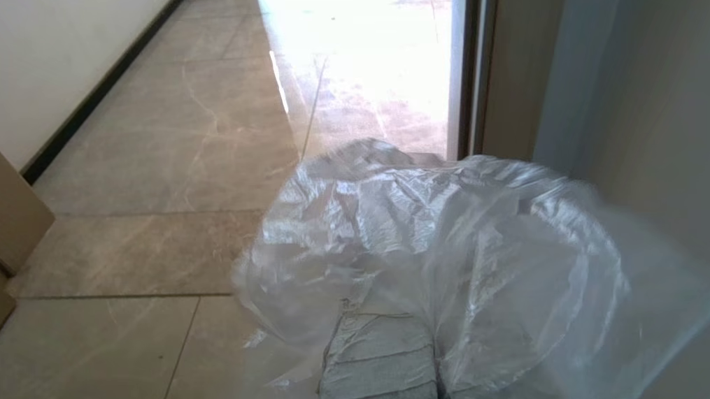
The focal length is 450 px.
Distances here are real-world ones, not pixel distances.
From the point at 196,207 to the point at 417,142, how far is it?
1.991 ft

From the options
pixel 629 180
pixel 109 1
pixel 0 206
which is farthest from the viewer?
pixel 109 1

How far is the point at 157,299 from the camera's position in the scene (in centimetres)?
96.5

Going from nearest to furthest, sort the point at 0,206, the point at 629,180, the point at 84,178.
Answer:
the point at 629,180 < the point at 0,206 < the point at 84,178

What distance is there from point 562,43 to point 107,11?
1.699 metres

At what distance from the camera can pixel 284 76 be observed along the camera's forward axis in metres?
1.612

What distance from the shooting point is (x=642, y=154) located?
0.464m

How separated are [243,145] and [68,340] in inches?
25.82

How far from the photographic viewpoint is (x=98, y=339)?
35.75 inches

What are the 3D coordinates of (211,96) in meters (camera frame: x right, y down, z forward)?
(-0.480, -0.345, 1.565)

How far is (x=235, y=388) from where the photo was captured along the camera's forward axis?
79.9 cm

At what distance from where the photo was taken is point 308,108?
144.2 centimetres

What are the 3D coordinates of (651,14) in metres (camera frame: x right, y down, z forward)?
(0.290, -0.181, 0.435)

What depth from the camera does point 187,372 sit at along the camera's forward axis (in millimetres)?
833

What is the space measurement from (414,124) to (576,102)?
28.98 inches

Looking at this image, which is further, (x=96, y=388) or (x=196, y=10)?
(x=196, y=10)

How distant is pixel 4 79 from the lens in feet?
4.131

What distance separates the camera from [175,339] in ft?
2.911

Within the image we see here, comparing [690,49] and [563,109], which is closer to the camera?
[690,49]

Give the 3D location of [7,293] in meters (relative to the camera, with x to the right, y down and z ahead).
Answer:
(-0.727, 0.199, 0.972)

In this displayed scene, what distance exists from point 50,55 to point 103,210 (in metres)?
0.582

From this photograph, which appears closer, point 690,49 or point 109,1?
point 690,49

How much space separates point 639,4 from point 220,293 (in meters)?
0.856
